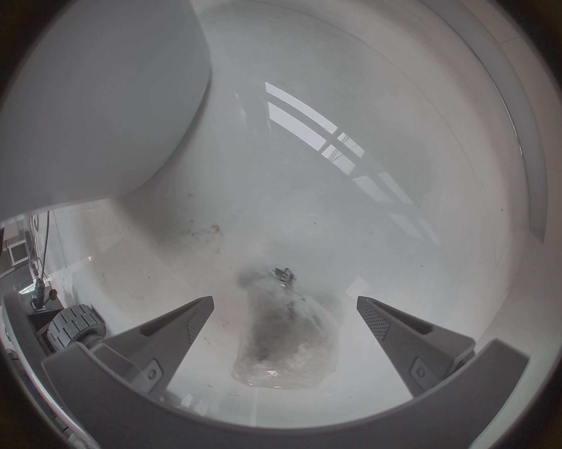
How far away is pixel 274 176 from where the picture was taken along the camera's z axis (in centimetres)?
13.3

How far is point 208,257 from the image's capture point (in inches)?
5.39

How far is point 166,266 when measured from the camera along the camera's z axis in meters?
0.132

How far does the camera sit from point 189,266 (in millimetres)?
135

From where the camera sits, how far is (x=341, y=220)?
0.138m

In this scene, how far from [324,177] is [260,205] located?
0.064 m

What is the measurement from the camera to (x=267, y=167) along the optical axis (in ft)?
0.434

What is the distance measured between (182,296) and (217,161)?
141 mm

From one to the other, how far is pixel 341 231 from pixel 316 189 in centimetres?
4.7

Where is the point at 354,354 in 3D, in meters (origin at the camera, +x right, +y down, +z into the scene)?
(0.098, 0.174, 0.153)

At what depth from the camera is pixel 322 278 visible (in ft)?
0.461

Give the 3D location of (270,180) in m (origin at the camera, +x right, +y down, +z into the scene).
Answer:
(-0.010, -0.040, 0.134)

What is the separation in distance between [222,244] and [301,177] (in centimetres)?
9.7

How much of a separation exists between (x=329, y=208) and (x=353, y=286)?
83 mm

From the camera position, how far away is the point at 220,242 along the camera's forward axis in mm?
138

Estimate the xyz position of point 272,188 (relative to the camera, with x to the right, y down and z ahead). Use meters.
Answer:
(-0.008, -0.033, 0.135)

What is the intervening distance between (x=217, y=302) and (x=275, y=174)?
13.6 centimetres

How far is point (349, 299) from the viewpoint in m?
0.141
